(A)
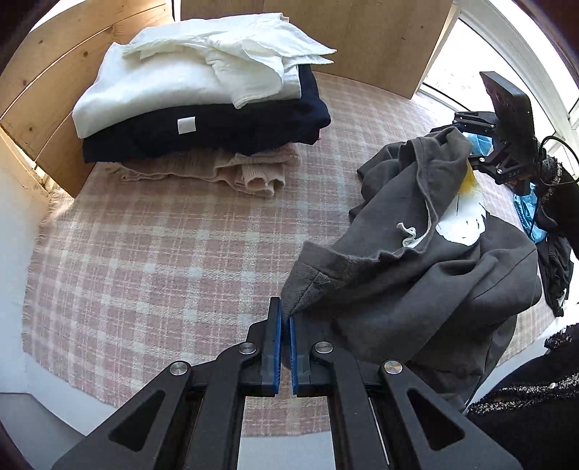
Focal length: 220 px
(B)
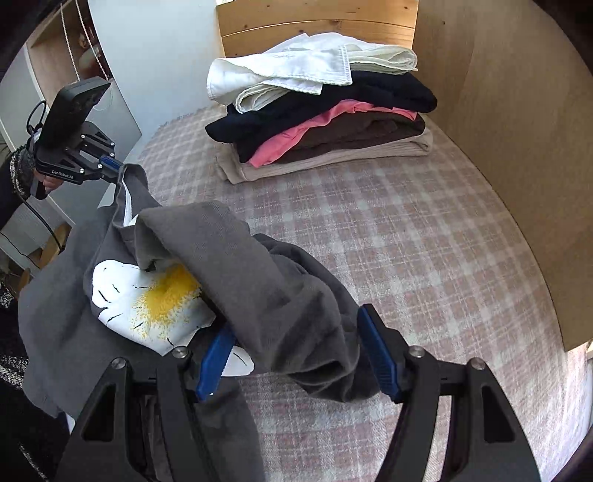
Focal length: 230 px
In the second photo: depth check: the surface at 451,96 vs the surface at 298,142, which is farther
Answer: surface at 451,96
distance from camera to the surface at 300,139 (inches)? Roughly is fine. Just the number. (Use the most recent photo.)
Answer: 8
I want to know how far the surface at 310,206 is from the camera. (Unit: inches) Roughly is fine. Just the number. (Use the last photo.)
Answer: 9
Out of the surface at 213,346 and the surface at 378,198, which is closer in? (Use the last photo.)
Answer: surface at 213,346
